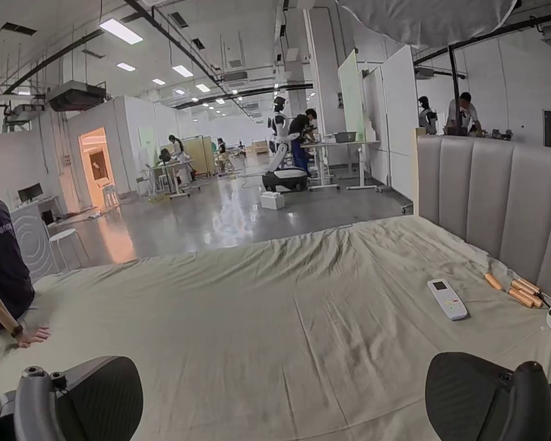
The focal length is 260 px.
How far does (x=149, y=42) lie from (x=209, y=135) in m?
3.208

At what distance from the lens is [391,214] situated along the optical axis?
250.7cm

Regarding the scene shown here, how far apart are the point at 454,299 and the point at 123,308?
0.897m

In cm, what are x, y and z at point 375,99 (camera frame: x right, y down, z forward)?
(146.4, -181.0, 333.7)

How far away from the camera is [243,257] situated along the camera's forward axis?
897mm

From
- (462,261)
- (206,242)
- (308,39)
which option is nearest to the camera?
(462,261)

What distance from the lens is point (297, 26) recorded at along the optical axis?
5.539 m

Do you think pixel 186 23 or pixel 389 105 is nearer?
pixel 389 105

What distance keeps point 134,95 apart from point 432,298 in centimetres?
843.6

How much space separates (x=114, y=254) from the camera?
2.694 meters

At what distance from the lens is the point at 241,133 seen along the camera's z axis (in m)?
6.684

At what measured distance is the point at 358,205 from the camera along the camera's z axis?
3007mm

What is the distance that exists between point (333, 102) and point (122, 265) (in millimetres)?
5540

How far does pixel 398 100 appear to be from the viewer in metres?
2.574

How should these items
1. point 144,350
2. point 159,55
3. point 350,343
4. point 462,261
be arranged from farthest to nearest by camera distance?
point 159,55, point 462,261, point 144,350, point 350,343

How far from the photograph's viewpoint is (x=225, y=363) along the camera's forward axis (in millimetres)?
436

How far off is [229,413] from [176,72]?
814.4 centimetres

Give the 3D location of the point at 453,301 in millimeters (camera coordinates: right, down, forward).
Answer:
(399, 178, 462)

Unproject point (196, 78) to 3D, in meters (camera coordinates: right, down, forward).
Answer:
(-2.337, -4.192, 6.569)

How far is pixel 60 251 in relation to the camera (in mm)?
1870

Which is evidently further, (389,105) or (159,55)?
(159,55)

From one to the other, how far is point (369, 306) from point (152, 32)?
7281 millimetres

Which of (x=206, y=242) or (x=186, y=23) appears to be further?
(x=186, y=23)
